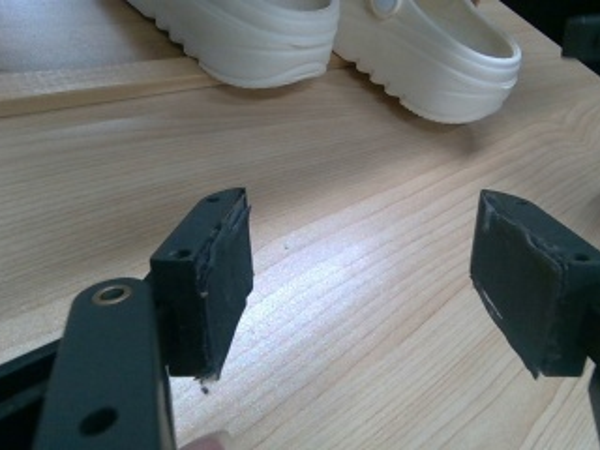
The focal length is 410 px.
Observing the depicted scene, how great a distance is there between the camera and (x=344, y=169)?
0.818 feet

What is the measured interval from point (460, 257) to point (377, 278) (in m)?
0.06

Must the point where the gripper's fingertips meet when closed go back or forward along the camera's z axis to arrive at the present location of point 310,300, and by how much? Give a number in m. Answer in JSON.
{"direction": "forward", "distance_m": 0.082}

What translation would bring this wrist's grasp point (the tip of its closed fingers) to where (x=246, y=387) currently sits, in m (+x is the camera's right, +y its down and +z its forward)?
(-0.035, 0.067, 0.053)

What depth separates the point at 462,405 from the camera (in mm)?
175

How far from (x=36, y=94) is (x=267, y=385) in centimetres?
18.0

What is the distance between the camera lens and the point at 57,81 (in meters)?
0.22

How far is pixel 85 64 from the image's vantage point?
0.24 m

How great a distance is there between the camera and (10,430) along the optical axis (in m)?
0.06

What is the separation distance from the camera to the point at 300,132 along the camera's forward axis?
261 millimetres

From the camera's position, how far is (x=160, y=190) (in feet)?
0.68

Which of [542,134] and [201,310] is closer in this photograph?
[201,310]

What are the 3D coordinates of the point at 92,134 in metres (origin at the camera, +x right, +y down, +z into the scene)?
(-0.105, -0.046, 0.217)

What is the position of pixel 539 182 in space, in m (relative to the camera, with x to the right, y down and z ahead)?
(0.185, -0.033, 0.298)

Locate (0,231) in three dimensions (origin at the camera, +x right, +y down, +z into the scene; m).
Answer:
(-0.120, 0.003, 0.174)

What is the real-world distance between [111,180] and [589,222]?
319 mm

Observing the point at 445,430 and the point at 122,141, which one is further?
the point at 122,141

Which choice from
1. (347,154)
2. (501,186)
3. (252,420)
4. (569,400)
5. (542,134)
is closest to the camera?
(252,420)

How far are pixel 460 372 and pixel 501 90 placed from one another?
200mm

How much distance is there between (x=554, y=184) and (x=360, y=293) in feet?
0.69

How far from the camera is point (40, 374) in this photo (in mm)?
70

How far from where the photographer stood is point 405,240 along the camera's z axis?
0.745ft

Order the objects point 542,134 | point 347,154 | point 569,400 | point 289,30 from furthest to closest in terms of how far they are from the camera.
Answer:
1. point 542,134
2. point 347,154
3. point 289,30
4. point 569,400

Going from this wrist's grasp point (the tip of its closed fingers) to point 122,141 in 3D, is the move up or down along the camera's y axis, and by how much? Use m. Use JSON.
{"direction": "up", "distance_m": 0.039}

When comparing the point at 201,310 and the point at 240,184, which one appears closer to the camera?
the point at 201,310

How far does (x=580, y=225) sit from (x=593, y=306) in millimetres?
259

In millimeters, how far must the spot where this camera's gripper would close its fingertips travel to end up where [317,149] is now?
154
